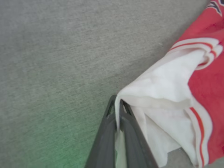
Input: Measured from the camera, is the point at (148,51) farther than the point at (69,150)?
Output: Yes
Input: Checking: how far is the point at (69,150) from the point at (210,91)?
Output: About 15.0 cm
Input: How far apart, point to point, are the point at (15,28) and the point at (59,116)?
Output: About 9.8 cm
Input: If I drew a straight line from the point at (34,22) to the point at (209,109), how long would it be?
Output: About 19.9 cm
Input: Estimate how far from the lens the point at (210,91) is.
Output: About 11.5 cm
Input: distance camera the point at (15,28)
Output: About 11.4 cm
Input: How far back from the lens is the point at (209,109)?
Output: About 11.0 cm
